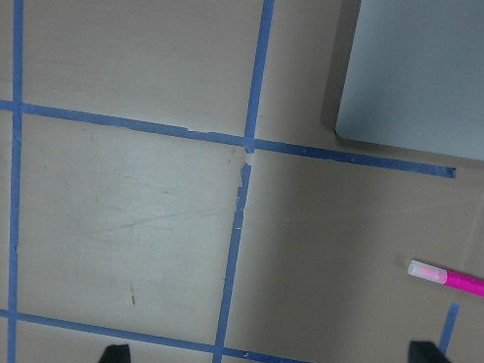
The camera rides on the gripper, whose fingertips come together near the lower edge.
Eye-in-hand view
Operator: How far is the pen beyond where the jaws currently end, along the gripper axis?
Robot: 11.8 in.
Operator: how much to nudge the hand left or right for the pen
Robot: Right: 8.6 in.
